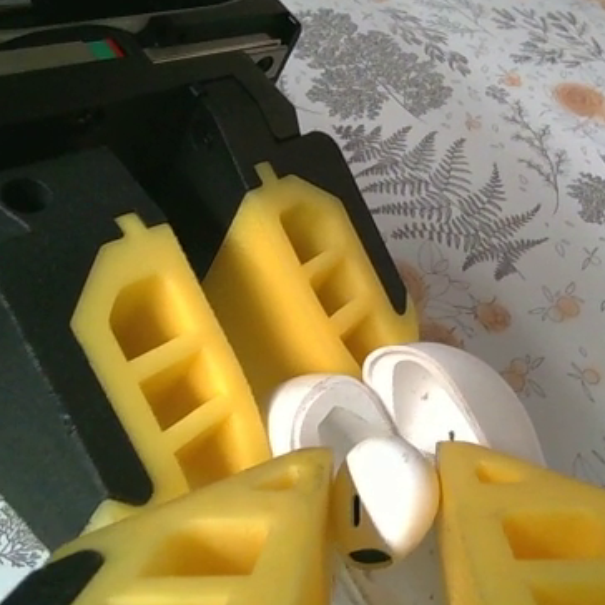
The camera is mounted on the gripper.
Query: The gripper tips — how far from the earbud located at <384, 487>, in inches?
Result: About 0.6 in.
